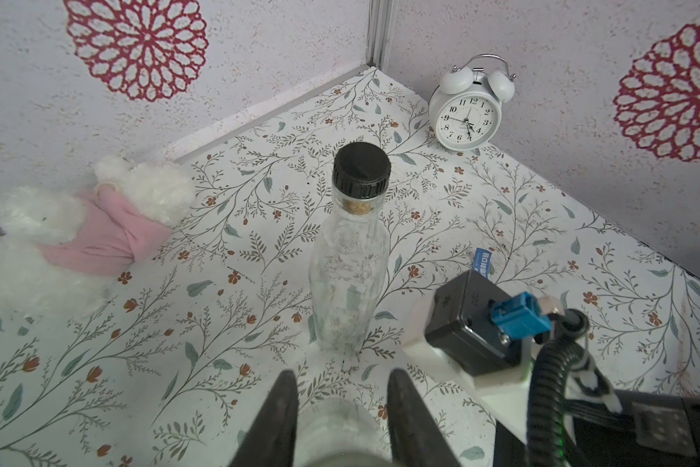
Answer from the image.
### Estimate how far from the lens the plush toy is. Report lengths in inches. Leave out the unit.
11.3

### Are my finger tips less than 1.6 inches off from the bottle at (x=348, y=262)? True or false?
false

### Check the distance from my fingertips to the blue label. Report lengths in inches. Leave out the unit.
14.8

### what sideways move puts the gripper in line with the plush toy? Report lengths in inches.
10.5 to the left

